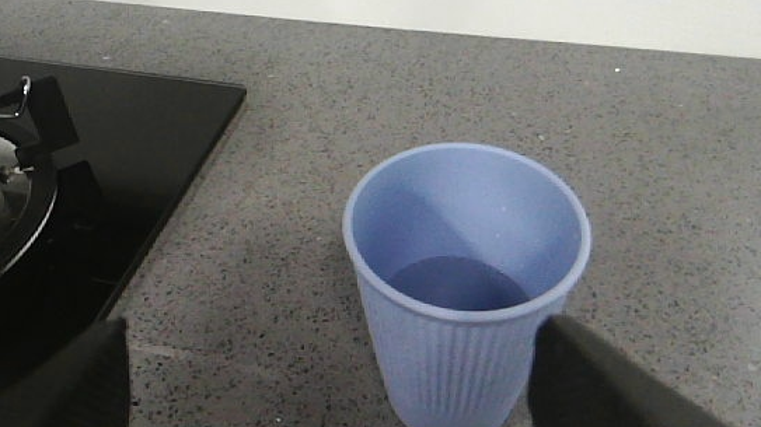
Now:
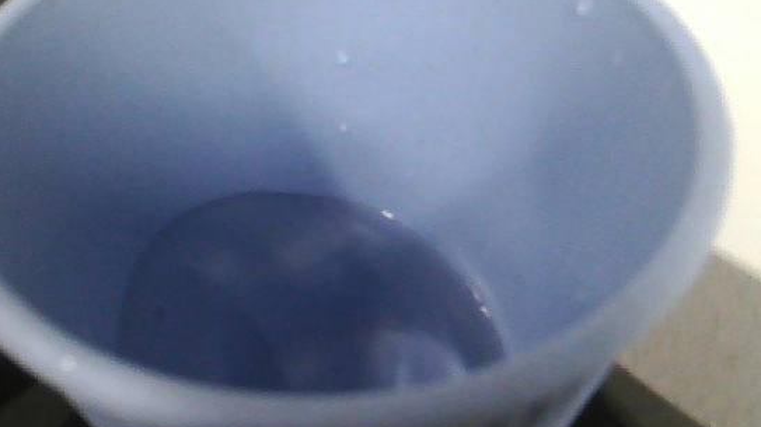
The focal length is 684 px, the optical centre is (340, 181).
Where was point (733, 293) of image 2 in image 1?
[563, 59]
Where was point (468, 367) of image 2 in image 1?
on the gripper
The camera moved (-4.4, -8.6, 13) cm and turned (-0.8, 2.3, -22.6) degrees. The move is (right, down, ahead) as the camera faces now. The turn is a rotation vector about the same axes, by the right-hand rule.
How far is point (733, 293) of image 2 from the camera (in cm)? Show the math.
In image 1: (563, 59)
Lens distortion: small
With the camera's turn undone = (563, 59) rotated by (0.8, -2.3, 22.6) degrees = (565, 140)
Shift in x = 565 − 733 = -168 px
Pixels from centre = 565 − 340 = 225 px
Depth = (focal length × move right − pixels from centre × move ahead) / shift = (684 × (-4.4) − 225 × 13) / (-168) = (-3009.6 − 2925) / (-168) = -5934.6 / (-168) = 35.3 cm
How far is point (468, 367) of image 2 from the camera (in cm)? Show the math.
In image 1: it moves with the camera, so can't triangulate
Depth by eye ≈ 9.5 cm
